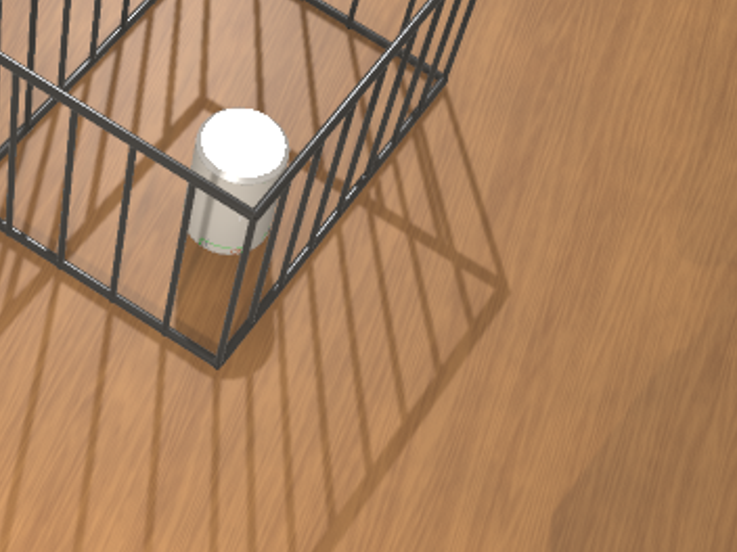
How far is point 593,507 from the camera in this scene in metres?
1.438

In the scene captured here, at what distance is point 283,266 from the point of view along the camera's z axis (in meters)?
1.458

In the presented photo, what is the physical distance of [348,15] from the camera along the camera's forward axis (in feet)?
5.382

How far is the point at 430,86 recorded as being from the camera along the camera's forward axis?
1578 millimetres

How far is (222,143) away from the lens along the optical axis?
142.1cm

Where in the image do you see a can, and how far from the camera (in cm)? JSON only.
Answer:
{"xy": [241, 170], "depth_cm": 141.1}

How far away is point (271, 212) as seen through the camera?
1473 millimetres

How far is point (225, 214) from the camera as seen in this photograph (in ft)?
4.741

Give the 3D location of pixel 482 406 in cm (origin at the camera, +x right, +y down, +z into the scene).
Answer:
(9.2, 10.6, 146.7)

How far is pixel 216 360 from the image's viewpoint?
4.683 ft
